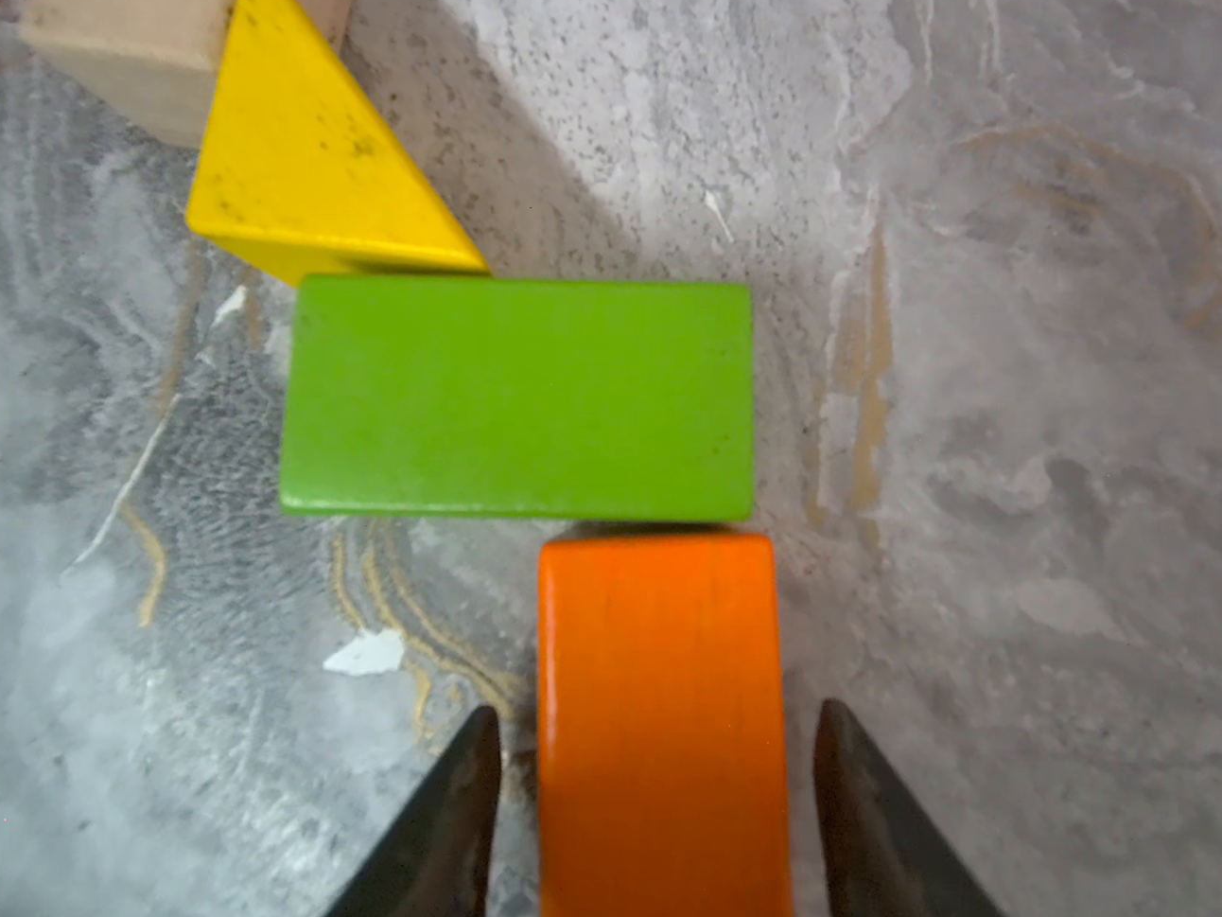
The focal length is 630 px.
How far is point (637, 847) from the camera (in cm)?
7.6
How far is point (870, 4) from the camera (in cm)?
12.5
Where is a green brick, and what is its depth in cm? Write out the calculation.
Pixel: (482, 397)
Opposite edges: (288, 393), (753, 402)
Size in the image = sqrt((753 - 288)^2 + (402 - 393)^2) = 465 px
Physical size ≈ 6.0 cm
Distance = focal length * physical size / size in the image = 630 * 6.0 / 465 = 8.1 cm
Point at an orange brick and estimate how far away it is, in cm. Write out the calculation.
Pixel: (658, 669)
Opposite edges: (538, 749), (783, 744)
Size in the image = sqrt((783 - 538)^2 + (749 - 744)^2) = 245 px
Physical size ≈ 3.0 cm
Distance = focal length * physical size / size in the image = 630 * 3.0 / 245 = 7.7 cm
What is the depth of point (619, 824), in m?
0.076
